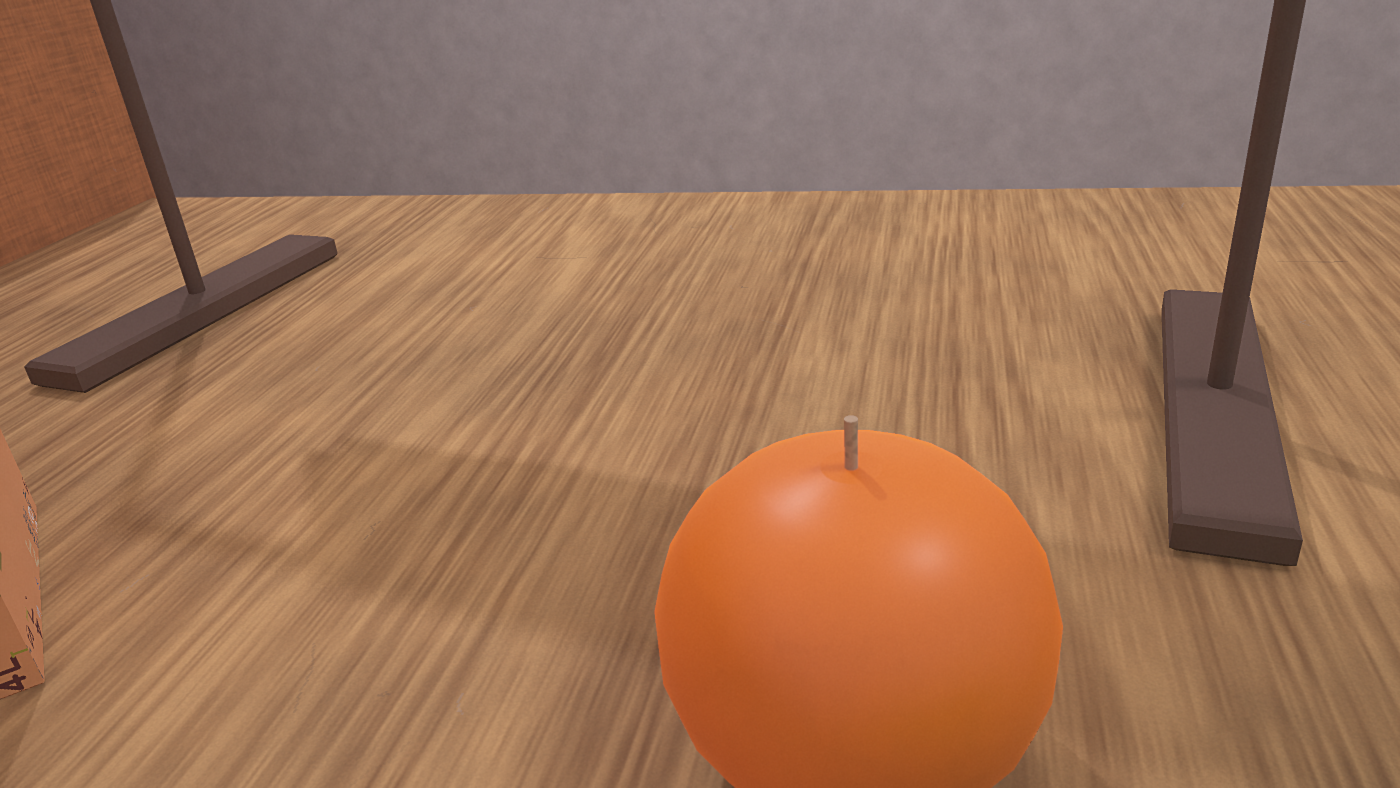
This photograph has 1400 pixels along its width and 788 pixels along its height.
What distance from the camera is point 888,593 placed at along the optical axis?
16.7 centimetres

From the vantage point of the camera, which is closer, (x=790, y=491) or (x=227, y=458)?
(x=790, y=491)

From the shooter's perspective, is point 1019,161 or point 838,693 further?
point 1019,161

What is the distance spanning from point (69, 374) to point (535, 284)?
19.6 cm

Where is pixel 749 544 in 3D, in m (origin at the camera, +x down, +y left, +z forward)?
(0.026, -0.009, 0.179)

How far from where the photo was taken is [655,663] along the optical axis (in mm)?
250

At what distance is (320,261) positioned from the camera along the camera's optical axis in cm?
53.0

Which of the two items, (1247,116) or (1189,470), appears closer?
(1189,470)

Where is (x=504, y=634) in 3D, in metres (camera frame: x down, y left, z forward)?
(0.063, 0.051, 0.264)

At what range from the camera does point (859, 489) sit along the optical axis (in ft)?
0.593

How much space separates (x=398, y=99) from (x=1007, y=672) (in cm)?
321.3

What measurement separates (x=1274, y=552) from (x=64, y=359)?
0.441 m

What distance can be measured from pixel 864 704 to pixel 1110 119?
8.165 feet

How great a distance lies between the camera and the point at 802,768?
0.172 meters

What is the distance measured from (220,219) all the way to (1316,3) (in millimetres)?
2286

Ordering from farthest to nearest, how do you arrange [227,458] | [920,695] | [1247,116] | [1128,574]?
[1247,116], [227,458], [1128,574], [920,695]

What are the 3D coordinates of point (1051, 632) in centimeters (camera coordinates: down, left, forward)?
(4.3, -6.3, 18.1)

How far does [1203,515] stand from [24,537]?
0.333 meters

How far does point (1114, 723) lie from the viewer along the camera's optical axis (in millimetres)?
222

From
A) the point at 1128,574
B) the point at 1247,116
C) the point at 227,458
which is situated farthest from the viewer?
the point at 1247,116

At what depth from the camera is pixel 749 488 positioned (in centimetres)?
18.9

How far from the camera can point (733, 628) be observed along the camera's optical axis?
0.174m

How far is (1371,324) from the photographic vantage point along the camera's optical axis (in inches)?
14.99
